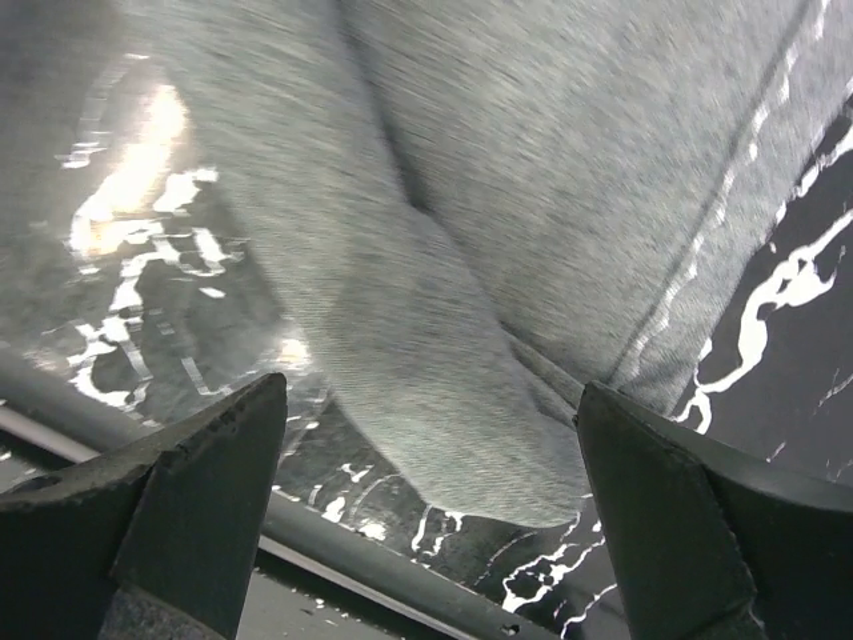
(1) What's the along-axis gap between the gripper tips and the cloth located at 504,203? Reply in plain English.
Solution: The forward offset of the cloth located at 504,203 from the gripper's fingertips along the gripper's pointing direction is 6.9 cm.
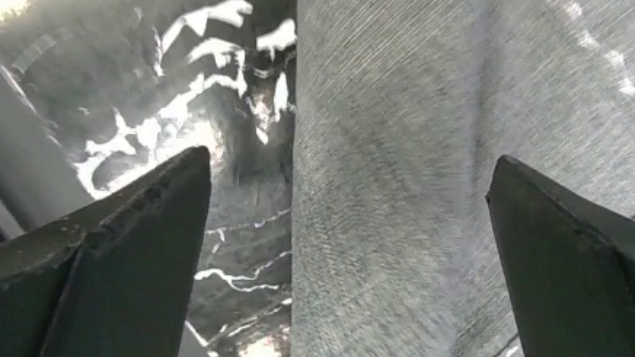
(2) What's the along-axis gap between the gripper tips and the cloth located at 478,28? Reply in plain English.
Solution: The forward offset of the cloth located at 478,28 from the gripper's fingertips along the gripper's pointing direction is 4.5 cm.
